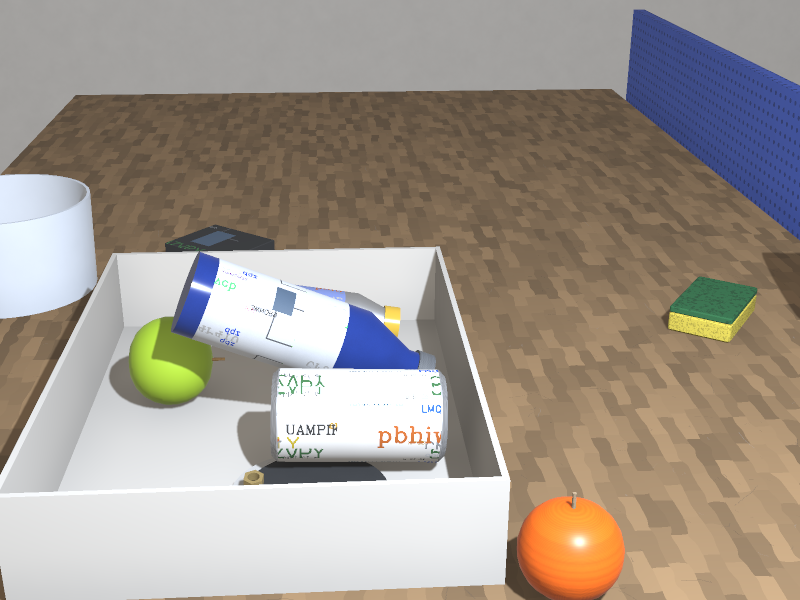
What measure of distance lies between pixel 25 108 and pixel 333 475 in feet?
10.369

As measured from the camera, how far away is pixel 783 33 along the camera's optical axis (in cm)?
382.6

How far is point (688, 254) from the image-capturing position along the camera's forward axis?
119.6 cm

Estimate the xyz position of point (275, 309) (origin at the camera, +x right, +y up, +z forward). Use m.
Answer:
(-0.090, -0.007, 0.770)

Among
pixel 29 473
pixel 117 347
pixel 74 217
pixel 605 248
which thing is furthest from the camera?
pixel 605 248

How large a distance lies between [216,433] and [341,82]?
2.985 meters

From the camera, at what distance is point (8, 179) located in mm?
1137

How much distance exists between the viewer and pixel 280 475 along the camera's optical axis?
2.465 feet

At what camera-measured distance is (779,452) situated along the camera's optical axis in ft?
2.638

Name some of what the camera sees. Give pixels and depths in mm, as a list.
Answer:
- bottle (284,322): 770 mm
- sponge (712,309): 990 mm

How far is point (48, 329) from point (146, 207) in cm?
36.9

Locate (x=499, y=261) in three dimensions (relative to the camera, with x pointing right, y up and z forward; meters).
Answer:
(0.109, 0.042, 1.173)

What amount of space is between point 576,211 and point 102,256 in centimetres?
57.3

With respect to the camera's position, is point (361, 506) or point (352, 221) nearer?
point (361, 506)

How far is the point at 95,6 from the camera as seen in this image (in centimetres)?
347.8

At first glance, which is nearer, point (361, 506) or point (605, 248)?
point (361, 506)

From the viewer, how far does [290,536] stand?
0.634m

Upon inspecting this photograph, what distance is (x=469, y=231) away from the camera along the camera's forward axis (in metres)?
1.264
